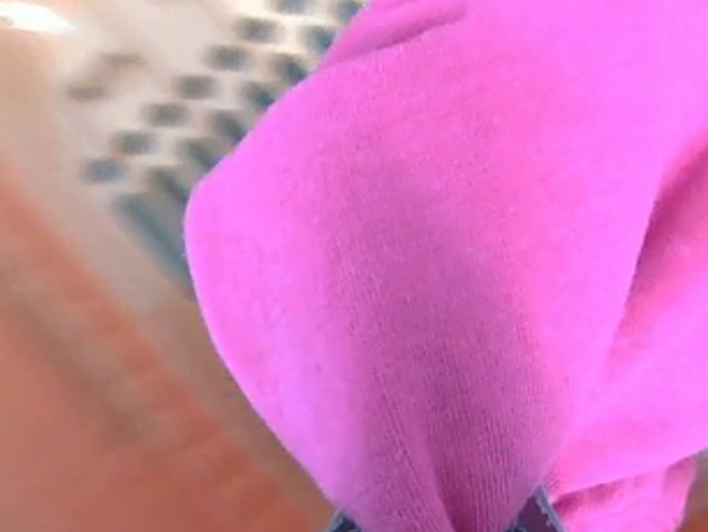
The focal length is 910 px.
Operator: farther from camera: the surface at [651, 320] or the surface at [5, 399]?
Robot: The surface at [5, 399].
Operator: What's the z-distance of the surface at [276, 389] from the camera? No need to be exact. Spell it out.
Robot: Twelve centimetres.
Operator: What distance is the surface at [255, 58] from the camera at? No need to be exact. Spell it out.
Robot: Thirty-four centimetres.
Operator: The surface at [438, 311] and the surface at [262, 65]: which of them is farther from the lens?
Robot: The surface at [262, 65].
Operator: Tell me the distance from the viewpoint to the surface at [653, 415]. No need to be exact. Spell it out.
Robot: Sixteen centimetres.
